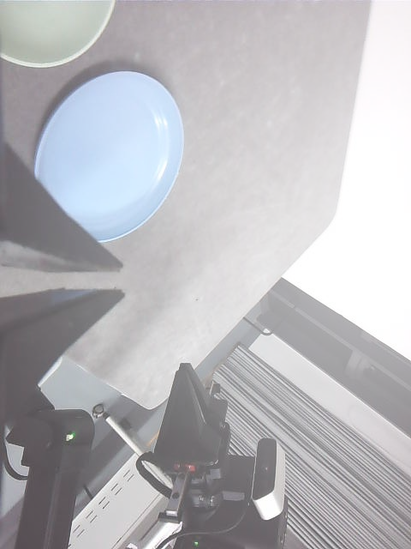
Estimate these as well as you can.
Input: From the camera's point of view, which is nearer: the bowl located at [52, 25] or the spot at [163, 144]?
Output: the bowl located at [52, 25]
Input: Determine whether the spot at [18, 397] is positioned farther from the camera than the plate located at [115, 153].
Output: no
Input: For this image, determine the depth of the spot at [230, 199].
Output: 0.711m
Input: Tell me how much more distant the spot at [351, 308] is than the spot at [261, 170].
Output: 0.796m
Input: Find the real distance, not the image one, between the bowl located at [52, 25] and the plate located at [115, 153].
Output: 0.152m
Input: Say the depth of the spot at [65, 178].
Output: 0.429m
